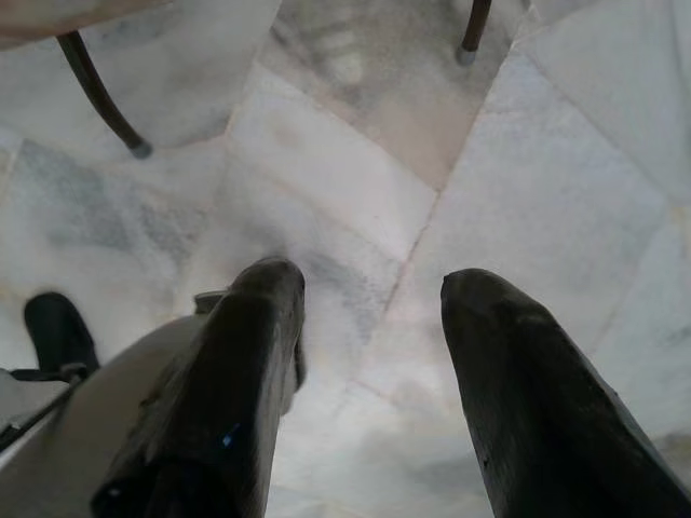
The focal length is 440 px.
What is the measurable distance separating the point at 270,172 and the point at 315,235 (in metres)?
0.111

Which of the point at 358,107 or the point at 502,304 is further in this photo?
the point at 358,107

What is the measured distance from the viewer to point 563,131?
0.629 meters

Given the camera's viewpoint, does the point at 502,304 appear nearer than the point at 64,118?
Yes

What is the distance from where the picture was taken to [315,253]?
2.066 ft

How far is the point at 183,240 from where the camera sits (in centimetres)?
62.0

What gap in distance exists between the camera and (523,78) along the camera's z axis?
0.618 m

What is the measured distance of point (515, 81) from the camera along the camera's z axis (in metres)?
0.618

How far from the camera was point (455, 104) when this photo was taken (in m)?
0.619

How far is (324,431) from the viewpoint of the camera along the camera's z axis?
658 millimetres

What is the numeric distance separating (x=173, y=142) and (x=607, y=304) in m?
0.697

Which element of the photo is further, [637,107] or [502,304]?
[637,107]

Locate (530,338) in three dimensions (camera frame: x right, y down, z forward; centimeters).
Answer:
(3.0, 1.3, 6.6)

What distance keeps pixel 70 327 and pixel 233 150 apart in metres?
0.344

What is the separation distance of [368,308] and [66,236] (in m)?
0.442

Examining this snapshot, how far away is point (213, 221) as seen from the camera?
2.034 feet

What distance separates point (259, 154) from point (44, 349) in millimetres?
410

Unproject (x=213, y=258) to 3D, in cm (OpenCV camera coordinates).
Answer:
(-18.2, 0.8, 62.5)

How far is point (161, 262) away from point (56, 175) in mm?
186

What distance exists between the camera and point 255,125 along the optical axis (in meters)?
0.610

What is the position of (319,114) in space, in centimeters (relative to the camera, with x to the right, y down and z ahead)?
(-2.9, -19.5, 61.2)
